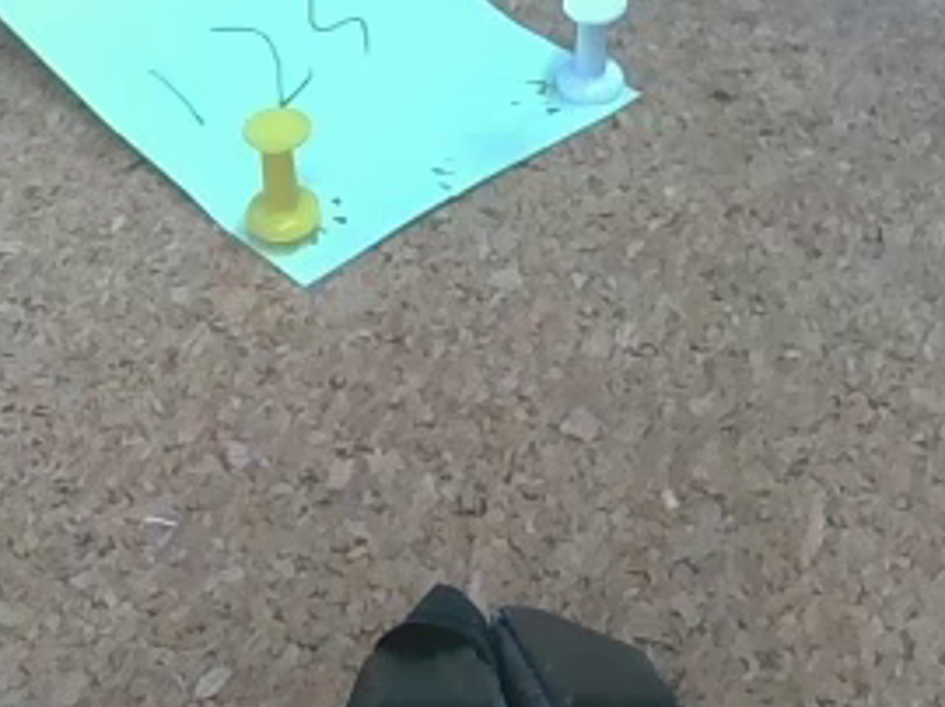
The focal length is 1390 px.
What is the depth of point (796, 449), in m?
0.120
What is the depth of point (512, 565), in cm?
11.3
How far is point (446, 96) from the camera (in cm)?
15.8
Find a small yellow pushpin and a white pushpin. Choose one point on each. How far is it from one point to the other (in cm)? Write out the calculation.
Small yellow pushpin: pixel (281, 218), depth ≈ 14.1 cm
White pushpin: pixel (582, 78), depth ≈ 15.6 cm
Offset in the image plane ≈ 3.8 cm
Depth offset = 15.6 − 14.1 = 1.5 cm
Distance = √(offset in the image plane² + depth offset²) = √(3.8² + 1.5²) = 4.1 cm
